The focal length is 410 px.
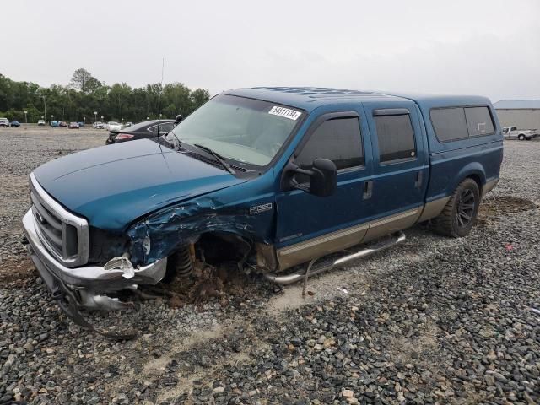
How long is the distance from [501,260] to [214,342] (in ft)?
13.2

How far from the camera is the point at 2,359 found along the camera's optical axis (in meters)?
2.90

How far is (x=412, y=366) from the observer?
319 centimetres

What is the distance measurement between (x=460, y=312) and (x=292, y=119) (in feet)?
8.19

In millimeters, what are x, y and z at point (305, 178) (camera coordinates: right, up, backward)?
(325, 218, -3723)

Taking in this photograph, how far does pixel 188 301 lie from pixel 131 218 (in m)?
1.15

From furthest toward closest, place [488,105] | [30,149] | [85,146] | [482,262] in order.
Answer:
[85,146]
[30,149]
[488,105]
[482,262]

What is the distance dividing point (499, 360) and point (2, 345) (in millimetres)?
3842

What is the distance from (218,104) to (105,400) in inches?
127

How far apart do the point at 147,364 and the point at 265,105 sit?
2656mm

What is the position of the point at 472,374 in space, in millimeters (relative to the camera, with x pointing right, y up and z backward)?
(1557, -1317, -3154)

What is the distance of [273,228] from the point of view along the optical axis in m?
3.68

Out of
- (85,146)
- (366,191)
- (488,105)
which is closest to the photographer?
(366,191)

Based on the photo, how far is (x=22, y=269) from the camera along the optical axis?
4.17m

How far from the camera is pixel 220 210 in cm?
327

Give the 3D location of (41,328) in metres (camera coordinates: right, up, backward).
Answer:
(-1.81, -1.00, -3.26)

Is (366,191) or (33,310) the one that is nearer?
(33,310)

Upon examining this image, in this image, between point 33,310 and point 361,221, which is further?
point 361,221

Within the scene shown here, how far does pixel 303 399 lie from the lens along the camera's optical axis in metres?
2.78

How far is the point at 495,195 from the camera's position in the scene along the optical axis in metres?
9.36

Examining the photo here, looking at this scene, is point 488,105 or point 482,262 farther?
point 488,105

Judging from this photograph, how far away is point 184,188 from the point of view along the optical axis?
125 inches

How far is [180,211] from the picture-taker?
306cm
